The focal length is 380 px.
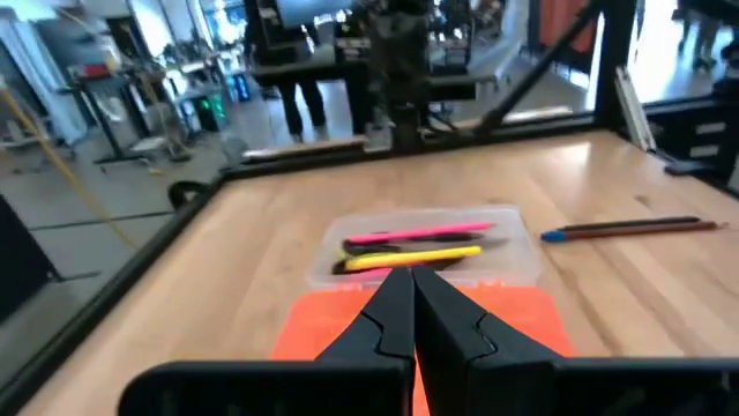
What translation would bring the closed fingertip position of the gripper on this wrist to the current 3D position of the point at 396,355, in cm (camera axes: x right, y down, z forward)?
(-0.6, 0.3, -5.1)

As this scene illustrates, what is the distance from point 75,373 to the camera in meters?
0.35

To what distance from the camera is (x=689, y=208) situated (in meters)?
0.43

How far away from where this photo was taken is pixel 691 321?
11.69 inches

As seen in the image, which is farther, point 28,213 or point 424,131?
point 28,213

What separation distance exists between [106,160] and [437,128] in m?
4.61

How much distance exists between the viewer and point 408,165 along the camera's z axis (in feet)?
2.23

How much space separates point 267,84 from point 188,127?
11.435 feet

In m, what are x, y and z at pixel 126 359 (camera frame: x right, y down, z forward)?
(-0.237, 0.143, 0.356)

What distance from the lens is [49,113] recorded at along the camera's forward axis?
13.546 feet

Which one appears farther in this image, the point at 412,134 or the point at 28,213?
the point at 28,213

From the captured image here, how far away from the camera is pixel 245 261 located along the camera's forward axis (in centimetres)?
47.7

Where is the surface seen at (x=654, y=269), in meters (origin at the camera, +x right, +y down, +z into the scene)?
(0.269, 0.055, 0.353)

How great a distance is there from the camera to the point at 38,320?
185.1 cm

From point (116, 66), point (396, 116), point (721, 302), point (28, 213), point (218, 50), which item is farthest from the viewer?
point (218, 50)

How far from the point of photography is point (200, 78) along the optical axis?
4186mm

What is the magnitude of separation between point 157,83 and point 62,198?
57.41 inches

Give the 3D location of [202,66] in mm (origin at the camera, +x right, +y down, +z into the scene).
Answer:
(-1911, -1632, 4177)

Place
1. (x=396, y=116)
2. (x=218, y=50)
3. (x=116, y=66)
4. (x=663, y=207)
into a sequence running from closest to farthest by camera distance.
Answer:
(x=663, y=207) → (x=396, y=116) → (x=116, y=66) → (x=218, y=50)

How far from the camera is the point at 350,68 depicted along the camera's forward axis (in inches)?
44.36

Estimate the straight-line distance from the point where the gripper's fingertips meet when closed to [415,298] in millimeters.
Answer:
25

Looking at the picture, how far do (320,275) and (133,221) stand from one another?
290.6 centimetres

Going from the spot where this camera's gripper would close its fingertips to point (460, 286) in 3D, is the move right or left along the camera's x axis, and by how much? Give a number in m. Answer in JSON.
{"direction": "right", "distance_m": 0.073}

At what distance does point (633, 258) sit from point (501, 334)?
38.8 centimetres

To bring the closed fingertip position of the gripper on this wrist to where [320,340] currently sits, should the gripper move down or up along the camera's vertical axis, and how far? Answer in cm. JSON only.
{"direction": "down", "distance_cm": 9.0}

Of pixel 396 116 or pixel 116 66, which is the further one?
pixel 116 66

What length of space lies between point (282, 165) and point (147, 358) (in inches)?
17.88
